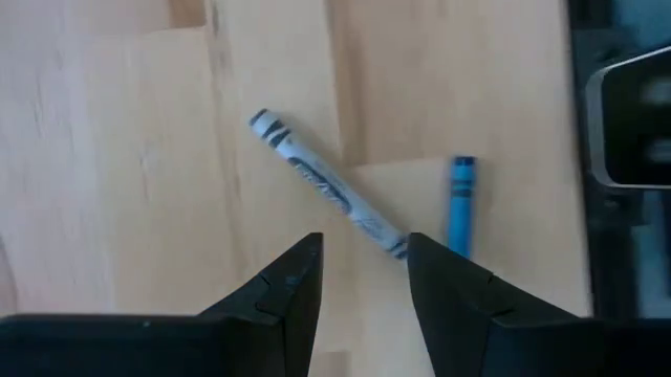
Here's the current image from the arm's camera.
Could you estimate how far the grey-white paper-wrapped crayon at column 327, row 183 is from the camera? Approx. 13 cm.
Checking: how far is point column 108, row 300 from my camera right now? Approx. 12 cm.
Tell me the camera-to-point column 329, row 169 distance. Approx. 13 cm.
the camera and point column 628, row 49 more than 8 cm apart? Yes.
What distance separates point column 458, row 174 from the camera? Approx. 13 cm.
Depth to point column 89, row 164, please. Approx. 12 cm.
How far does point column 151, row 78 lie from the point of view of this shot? Approx. 12 cm.
